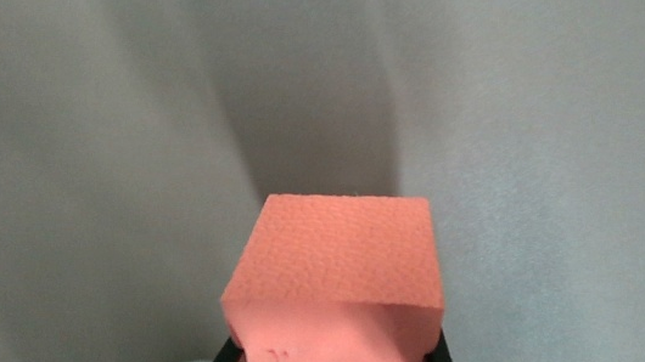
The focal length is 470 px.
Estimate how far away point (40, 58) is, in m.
0.218
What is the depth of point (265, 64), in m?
0.210
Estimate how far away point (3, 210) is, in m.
0.246
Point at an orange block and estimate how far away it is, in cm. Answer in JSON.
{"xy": [332, 300], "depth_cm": 12.4}
